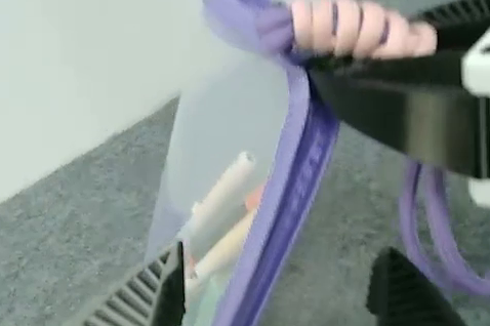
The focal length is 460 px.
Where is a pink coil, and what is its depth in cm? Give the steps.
Pixel: (341, 27)
Endpoints: (294, 28), (434, 28)
Apparent span = 434 - 294 = 140 px
Real span ≈ 4.2 cm
Depth = focal length * real span / apparent span = 460 * 4.2 / 140 = 13.8 cm
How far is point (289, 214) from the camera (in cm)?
17.1
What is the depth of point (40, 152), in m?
0.495
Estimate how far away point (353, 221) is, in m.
0.359
